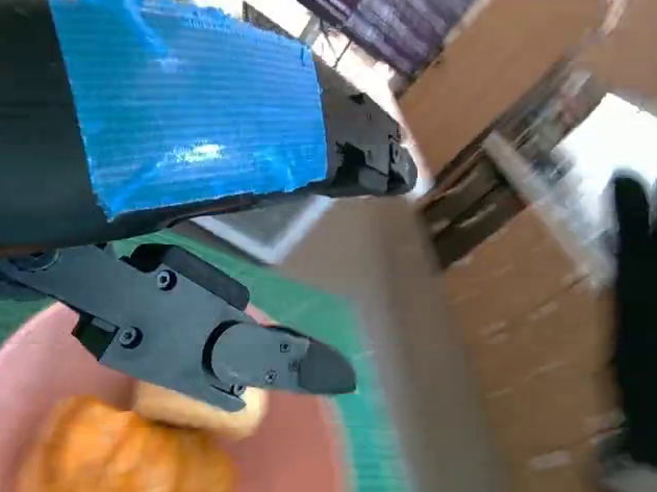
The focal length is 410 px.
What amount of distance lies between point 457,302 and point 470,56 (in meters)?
1.832

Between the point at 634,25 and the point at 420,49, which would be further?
the point at 634,25

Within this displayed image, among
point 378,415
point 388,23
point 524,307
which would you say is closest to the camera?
point 378,415

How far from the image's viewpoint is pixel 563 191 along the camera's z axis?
2401 millimetres

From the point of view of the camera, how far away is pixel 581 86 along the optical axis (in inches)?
99.74

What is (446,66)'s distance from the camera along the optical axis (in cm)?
307.4

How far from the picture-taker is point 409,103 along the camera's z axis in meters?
3.304

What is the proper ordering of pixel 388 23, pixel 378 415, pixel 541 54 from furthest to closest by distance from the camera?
pixel 541 54
pixel 388 23
pixel 378 415

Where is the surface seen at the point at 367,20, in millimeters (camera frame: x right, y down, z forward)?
(103, -606, 1089)

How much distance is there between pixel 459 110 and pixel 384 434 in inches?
117.39

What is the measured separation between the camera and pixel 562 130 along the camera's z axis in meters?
2.583

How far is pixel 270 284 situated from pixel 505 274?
1.918m

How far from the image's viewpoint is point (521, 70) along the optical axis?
8.956 feet

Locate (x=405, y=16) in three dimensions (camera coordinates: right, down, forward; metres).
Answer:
(0.208, -0.623, 1.098)

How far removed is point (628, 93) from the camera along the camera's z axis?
2.340 m

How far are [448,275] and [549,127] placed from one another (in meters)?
1.201

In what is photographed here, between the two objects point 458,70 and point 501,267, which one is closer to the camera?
point 501,267

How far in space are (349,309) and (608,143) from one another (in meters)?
2.458

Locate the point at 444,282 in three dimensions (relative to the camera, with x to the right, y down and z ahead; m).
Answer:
(0.702, 0.221, 2.481)

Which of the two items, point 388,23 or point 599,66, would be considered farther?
point 599,66

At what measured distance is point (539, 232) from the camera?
2098 mm

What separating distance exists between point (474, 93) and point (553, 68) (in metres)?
0.516

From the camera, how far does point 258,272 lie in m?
0.497
